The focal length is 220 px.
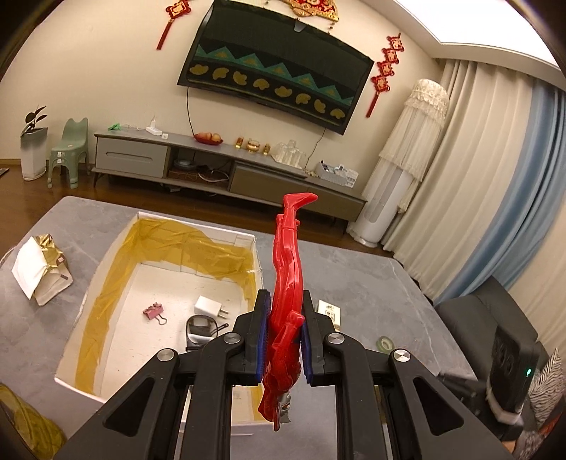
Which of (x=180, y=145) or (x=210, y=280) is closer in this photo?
(x=210, y=280)

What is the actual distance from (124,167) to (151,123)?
435 millimetres

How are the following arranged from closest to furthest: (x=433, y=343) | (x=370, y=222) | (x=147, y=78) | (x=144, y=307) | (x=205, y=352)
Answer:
(x=205, y=352) < (x=144, y=307) < (x=433, y=343) < (x=147, y=78) < (x=370, y=222)

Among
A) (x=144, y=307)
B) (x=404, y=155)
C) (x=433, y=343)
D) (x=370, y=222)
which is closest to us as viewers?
(x=144, y=307)

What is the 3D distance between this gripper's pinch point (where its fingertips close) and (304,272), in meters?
0.44

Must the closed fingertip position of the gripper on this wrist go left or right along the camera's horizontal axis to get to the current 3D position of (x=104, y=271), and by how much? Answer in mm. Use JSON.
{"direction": "left", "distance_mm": 235}

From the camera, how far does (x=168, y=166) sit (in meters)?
1.34

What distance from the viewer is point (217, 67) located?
45.19 inches

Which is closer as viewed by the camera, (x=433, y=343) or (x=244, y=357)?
(x=244, y=357)

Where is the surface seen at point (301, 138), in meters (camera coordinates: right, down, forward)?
(0.166, -0.884, 1.743)

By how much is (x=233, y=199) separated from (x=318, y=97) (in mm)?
1122

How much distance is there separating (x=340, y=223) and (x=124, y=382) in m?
2.16

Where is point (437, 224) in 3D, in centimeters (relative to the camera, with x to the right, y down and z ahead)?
(140.0, -14.0, 160.9)

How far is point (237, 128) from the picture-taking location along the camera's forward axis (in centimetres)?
157.6

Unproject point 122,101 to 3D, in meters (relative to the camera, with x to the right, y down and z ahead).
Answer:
(-1.289, -1.119, 1.119)

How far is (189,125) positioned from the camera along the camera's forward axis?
1.44 metres

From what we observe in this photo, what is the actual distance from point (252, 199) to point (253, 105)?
776 millimetres

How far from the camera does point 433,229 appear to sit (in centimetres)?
164.4

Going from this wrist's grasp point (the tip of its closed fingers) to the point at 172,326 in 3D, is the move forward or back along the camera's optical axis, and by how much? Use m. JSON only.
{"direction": "forward", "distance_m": 0.170}

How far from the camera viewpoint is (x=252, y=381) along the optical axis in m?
0.06

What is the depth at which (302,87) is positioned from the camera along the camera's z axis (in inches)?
54.41

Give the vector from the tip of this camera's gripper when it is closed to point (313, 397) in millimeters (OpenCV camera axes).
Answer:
(50, 219, 151)

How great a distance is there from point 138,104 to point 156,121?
0.759 ft

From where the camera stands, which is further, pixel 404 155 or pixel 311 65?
pixel 404 155

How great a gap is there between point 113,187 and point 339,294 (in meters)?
1.78

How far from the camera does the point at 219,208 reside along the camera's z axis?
5.303 ft

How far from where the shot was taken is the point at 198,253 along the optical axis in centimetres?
38.4
